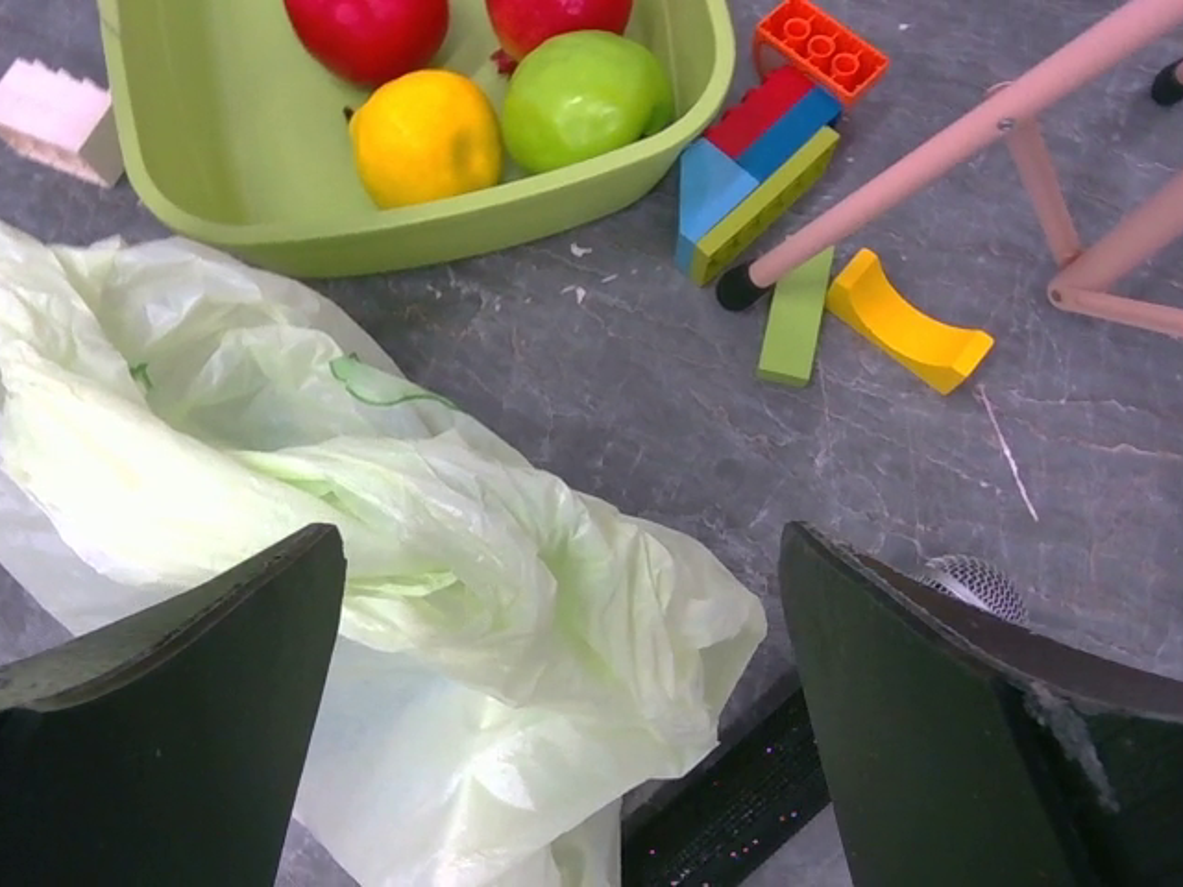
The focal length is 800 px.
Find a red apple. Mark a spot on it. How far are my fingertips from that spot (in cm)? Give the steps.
Where the fingertips would meet: at (561, 538), depth ≈ 14.9 cm
Red apple: at (372, 37), depth ≈ 39.0 cm
Ahead = object depth - fingertip depth = 39.0 - 14.9 = 24.1 cm
Right of the fingertips ≈ -9.5 cm
Down from the fingertips ≈ -21.8 cm
Total distance = sqrt(ahead^2 + right^2 + down^2) = sqrt(24.1^2 + (-9.5)^2 + (-21.8)^2) = 33.9 cm
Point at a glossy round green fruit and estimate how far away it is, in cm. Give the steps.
Pixel: (590, 97)
Opposite edges: (501, 121), (661, 68)
Apparent size = sqrt((661 - 501)^2 + (121 - 68)^2) = 169 px
Actual size ≈ 7.6 cm
Depth = focal length * actual size / apparent size = 800 * 7.6 / 169 = 36.0 cm
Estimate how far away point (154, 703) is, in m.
0.082
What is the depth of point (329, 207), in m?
0.417
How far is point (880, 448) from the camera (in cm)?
37.8
